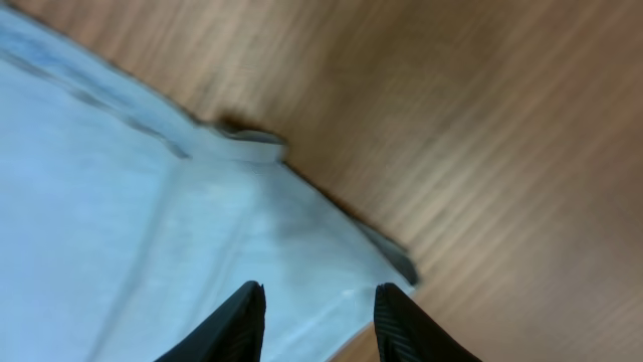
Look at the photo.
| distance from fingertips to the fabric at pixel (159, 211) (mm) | 99 |
